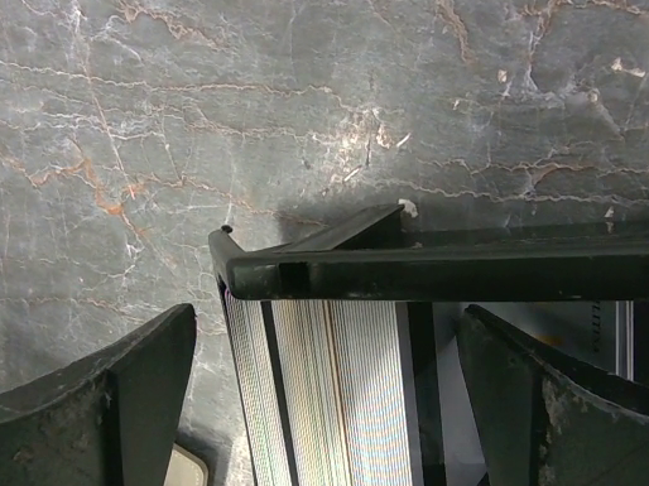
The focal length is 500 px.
[request] farther from camera: pixel <316, 35> than pixel <66, 145>? (Y/N)
[reply] N
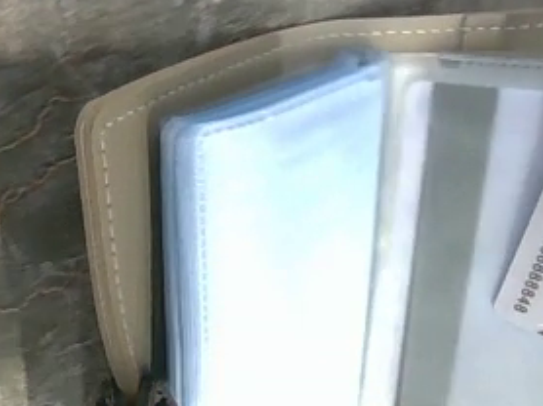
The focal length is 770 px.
[request] farther from camera: pixel <274, 375> than pixel <110, 297>? (Y/N)
[reply] Y
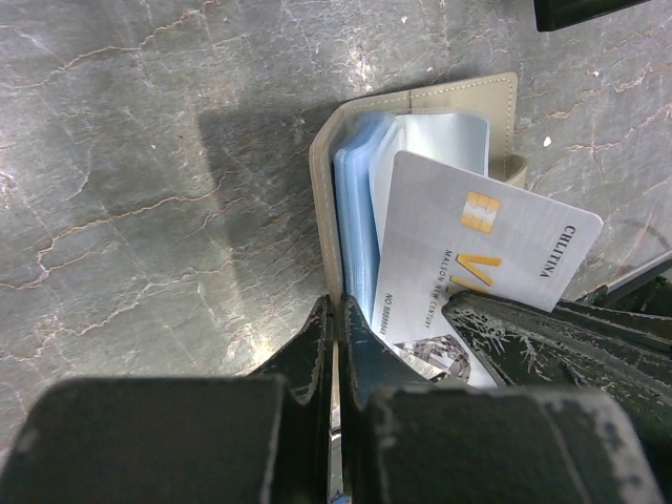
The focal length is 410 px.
[request] farther from camera: pixel <511, 316> than pixel <634, 153>? (Y/N)
[reply] N
